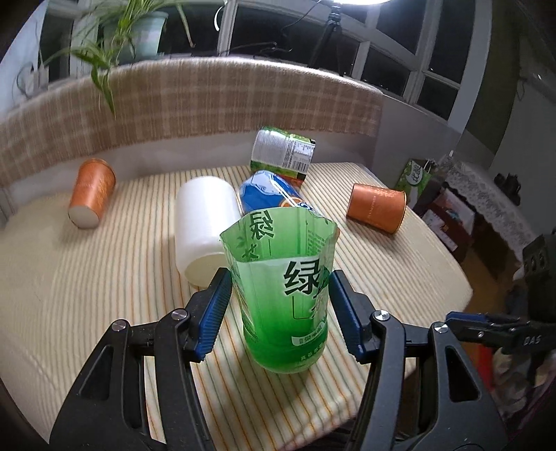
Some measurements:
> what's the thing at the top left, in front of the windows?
It's a potted plant with trailing green leaves.
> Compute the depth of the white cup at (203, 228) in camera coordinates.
16.7 centimetres
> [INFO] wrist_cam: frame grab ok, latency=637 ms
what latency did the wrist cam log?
The wrist cam logged a latency of 637 ms.
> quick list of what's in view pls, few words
gripper jaws, bottles and cans, striped table, potted plant, windows
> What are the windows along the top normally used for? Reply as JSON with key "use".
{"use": "letting in daylight and seeing outside"}
